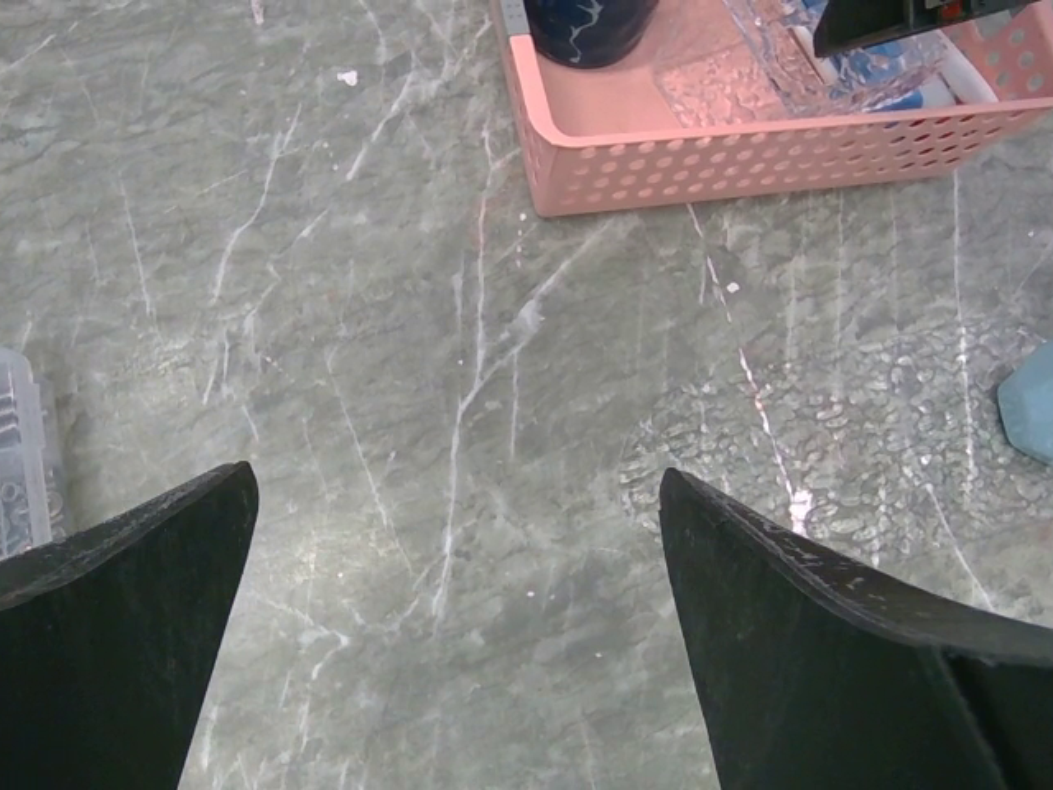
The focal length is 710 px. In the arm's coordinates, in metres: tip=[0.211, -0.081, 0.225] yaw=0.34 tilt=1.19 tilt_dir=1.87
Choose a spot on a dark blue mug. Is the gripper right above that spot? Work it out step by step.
Dark blue mug: pixel (589, 32)
Spot straight below the gripper: (425, 561)
Gap right in the picture: about 0.083 m
Gap up in the picture: about 0.301 m
Picture right, in the arm's axes = (cos(yaw), sin(yaw)) = (cos(0.34), sin(0.34)) = (0.943, 0.333)
Picture up, in the arm's axes = (-sin(yaw), cos(yaw)) = (-0.333, 0.943)
Move = gap right * picture right + gap up * picture up = 0.083 * (0.943, 0.333) + 0.301 * (-0.333, 0.943) = (-0.022, 0.311) m
New position = tip + move = (0.211, -0.081) + (-0.022, 0.311) = (0.189, 0.230) m
Length of the move = sqrt((-0.022)^2 + 0.311^2) = 0.312 m
Lined up (within 0.02 m)? 0.312 >= 0.02, so no
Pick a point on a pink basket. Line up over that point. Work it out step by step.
Pink basket: pixel (614, 157)
Spot straight below the gripper: (425, 561)
Gap right in the picture: about 0.083 m
Gap up in the picture: about 0.189 m
Picture right, in the arm's axes = (cos(yaw), sin(yaw)) = (cos(0.34), sin(0.34)) = (0.943, 0.333)
Picture up, in the arm's axes = (-sin(yaw), cos(yaw)) = (-0.333, 0.943)
Move = gap right * picture right + gap up * picture up = 0.083 * (0.943, 0.333) + 0.189 * (-0.333, 0.943) = (0.015, 0.206) m
New position = tip + move = (0.211, -0.081) + (0.015, 0.206) = (0.226, 0.125) m
Length of the move = sqrt(0.015^2 + 0.206^2) = 0.207 m
Lined up already (within 0.02 m)? 0.207 >= 0.02, so no
